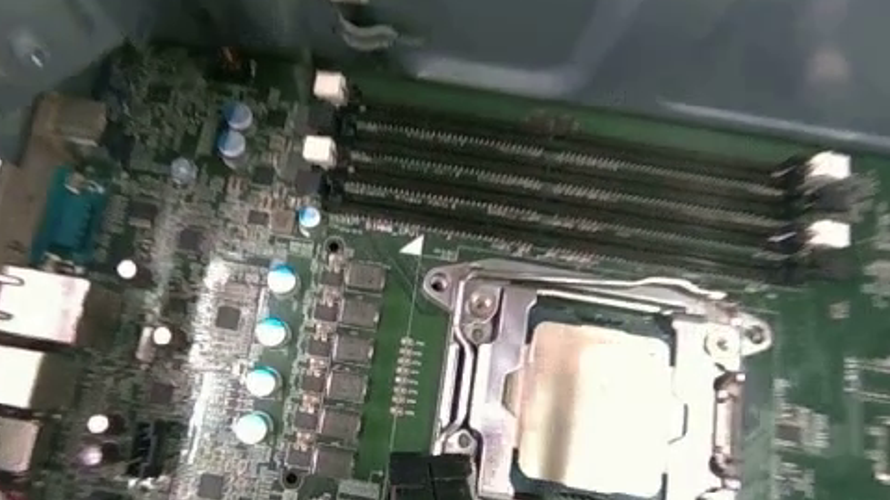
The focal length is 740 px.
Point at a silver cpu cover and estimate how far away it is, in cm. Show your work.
Pixel: (617, 409)
Opposite edges: (443, 397), (741, 420)
Size in pixels = √((741 − 443)² + (420 − 397)²) = 299 px
Physical size ≈ 8.3 cm
Depth = focal length × physical size ÷ size in pixels = 740 × 8.3 ÷ 299 = 20.5 cm
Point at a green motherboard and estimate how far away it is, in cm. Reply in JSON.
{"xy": [861, 404], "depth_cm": 21.0}
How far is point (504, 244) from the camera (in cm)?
22.1
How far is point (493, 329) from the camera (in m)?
0.21
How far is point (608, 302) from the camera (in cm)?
21.1
